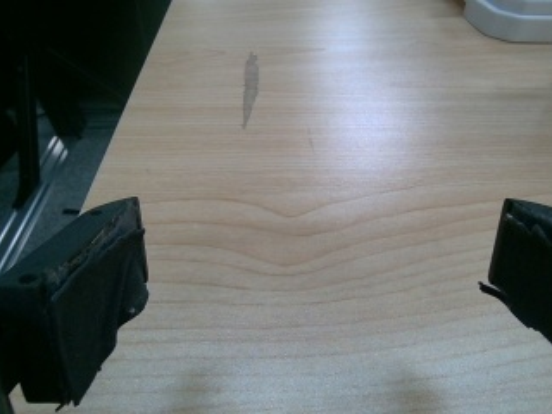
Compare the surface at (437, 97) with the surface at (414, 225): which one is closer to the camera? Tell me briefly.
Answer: Going with the surface at (414, 225).
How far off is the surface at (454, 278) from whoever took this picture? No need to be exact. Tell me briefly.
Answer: About 138 millimetres from the camera.
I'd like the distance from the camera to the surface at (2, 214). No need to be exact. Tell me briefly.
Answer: About 1021 millimetres.
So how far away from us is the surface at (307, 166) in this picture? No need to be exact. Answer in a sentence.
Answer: It's 182 millimetres away.
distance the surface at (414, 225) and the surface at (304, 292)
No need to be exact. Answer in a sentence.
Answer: It comes to 57 millimetres.
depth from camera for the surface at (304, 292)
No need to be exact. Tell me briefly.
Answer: 134 millimetres.
